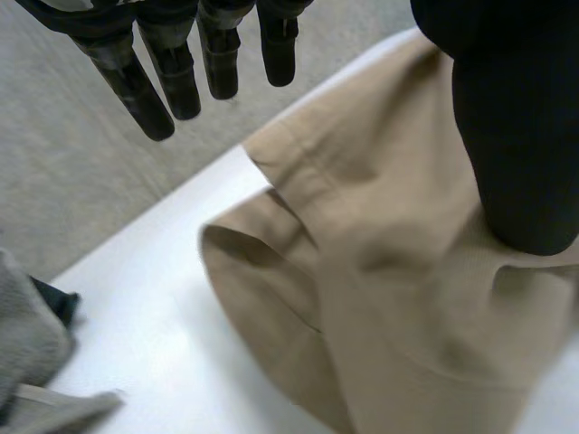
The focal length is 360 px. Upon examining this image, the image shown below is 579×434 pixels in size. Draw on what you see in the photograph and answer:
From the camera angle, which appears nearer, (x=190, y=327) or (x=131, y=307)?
(x=190, y=327)

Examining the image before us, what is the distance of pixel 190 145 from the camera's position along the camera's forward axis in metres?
0.61

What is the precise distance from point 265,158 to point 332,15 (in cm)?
69.3

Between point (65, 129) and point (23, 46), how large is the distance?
0.11 meters

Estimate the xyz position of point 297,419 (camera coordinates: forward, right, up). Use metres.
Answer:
(0.167, 0.003, -0.095)

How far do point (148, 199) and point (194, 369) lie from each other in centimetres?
42.8

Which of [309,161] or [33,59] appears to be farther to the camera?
[33,59]

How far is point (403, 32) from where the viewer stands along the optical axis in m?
0.91

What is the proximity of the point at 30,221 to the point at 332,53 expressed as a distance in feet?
2.15

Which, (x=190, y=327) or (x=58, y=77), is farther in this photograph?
(x=58, y=77)

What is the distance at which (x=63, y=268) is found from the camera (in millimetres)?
516

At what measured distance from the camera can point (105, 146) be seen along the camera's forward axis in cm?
53.8

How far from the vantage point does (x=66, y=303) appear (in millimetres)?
304

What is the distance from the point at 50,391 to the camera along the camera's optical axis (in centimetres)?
23.8

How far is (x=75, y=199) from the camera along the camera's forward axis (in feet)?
1.71

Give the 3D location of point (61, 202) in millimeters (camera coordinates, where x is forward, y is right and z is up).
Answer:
(512, -333, 26)

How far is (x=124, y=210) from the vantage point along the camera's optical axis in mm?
561

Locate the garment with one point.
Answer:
(362,272)
